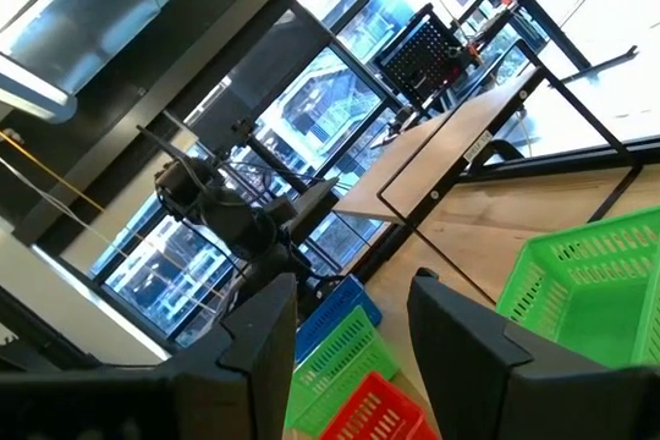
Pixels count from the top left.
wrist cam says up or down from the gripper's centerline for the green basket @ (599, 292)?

Down.

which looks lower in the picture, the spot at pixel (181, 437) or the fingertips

The spot at pixel (181, 437).

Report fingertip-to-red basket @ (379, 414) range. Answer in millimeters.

339 millimeters.

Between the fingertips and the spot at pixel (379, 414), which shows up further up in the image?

The fingertips.

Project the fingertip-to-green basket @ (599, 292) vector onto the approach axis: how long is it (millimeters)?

186 millimeters.

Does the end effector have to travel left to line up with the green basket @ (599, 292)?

No.

